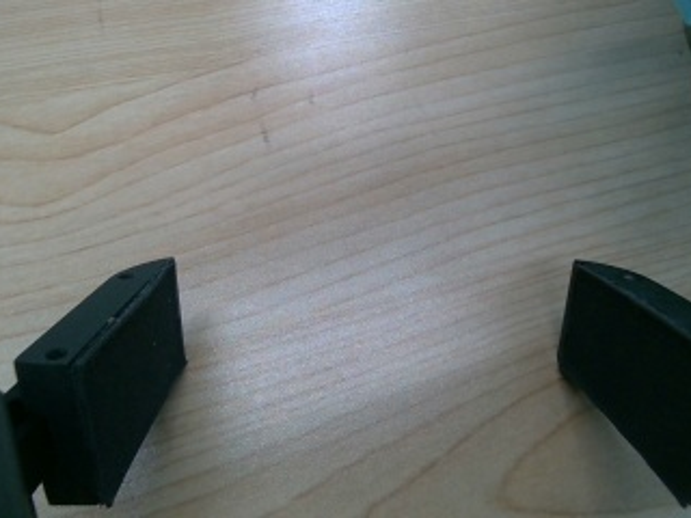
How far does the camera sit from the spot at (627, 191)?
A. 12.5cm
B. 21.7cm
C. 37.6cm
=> A
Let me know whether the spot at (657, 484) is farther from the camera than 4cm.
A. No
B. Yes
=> B
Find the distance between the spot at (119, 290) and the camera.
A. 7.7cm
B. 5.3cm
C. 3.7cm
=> A
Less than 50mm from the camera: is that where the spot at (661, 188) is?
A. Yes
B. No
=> B
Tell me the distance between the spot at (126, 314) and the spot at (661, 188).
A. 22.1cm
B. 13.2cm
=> B
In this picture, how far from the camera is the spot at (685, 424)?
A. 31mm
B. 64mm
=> B
